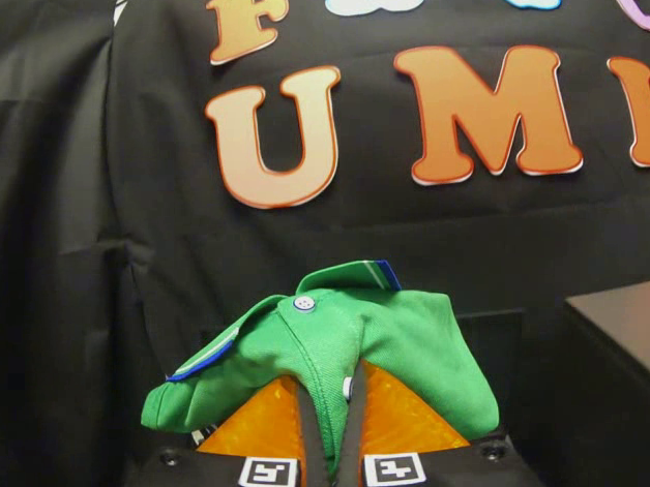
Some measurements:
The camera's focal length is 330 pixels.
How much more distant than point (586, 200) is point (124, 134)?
It's 16.2 cm deeper.
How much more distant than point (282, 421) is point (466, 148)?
It's 47.7 cm deeper.
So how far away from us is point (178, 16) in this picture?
Its depth is about 68.4 cm.
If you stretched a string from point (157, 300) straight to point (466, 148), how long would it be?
78.1 cm or so.
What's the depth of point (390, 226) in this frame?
63.8 cm from the camera.
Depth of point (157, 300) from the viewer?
It's roughly 72.4 cm from the lens.
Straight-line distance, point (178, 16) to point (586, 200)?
Around 120.3 cm.
